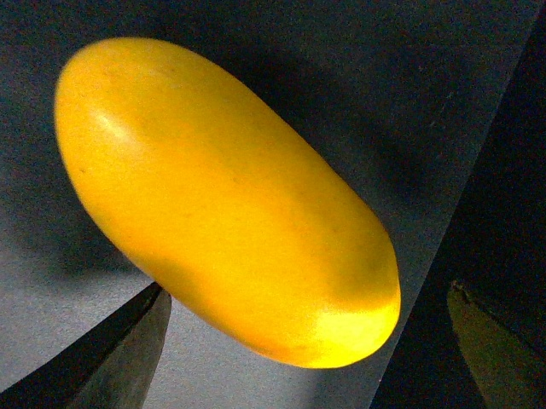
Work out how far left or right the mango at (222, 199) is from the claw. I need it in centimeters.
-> Left by 1.8 centimeters
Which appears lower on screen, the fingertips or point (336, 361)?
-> Point (336, 361)
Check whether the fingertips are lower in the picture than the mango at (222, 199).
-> Yes
